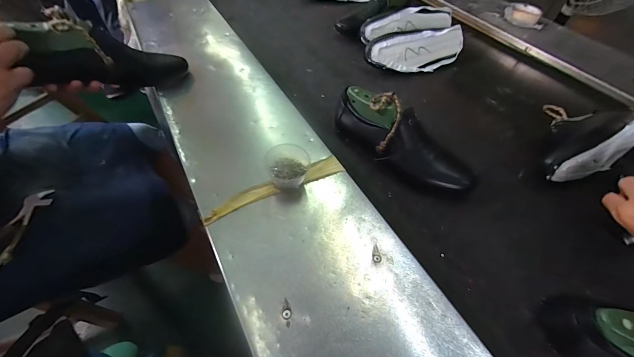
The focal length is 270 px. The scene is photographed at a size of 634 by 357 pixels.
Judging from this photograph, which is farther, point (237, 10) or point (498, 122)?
point (237, 10)

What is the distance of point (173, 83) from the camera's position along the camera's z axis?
1.885 feet

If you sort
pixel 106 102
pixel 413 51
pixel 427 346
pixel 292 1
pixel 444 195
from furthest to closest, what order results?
pixel 106 102
pixel 292 1
pixel 413 51
pixel 444 195
pixel 427 346

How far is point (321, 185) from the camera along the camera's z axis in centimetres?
41.9

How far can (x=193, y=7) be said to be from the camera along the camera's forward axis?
0.831 metres

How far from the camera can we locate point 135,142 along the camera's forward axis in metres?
0.736

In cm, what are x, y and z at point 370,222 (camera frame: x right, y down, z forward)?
(7.5, 6.2, 38.4)

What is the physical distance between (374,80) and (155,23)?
62.6cm

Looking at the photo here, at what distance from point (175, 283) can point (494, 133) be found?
110.6 centimetres

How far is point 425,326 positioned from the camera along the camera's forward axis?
1.014ft

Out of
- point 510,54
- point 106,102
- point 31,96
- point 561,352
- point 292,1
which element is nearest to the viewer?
point 561,352

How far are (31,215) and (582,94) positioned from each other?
1249 millimetres

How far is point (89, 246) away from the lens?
1.825 ft

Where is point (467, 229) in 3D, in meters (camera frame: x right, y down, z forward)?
(0.235, 0.079, 0.425)

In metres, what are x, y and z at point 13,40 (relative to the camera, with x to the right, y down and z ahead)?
(-0.415, -0.188, 0.372)

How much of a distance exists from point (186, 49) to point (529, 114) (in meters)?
0.826

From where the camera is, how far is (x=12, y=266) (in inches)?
18.27

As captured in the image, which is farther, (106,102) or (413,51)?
(106,102)

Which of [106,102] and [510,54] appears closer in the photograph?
[510,54]

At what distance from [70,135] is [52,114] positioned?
102.1 cm

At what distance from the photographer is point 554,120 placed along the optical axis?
1.933 ft

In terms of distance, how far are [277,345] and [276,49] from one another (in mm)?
718

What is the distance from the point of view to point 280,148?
0.411 m
